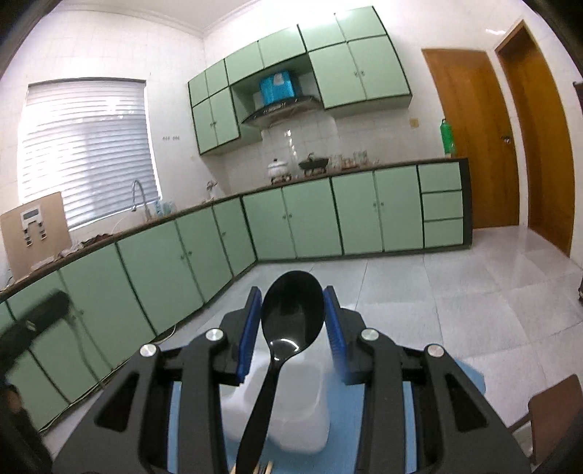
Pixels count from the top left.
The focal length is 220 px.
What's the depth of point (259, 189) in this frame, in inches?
81.4 inches.
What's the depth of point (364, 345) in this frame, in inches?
3.1 inches.
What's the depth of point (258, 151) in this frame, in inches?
97.5 inches.
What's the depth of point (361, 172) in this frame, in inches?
64.4 inches.
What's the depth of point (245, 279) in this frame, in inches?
79.5 inches.
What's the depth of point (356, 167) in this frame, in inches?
68.5 inches.
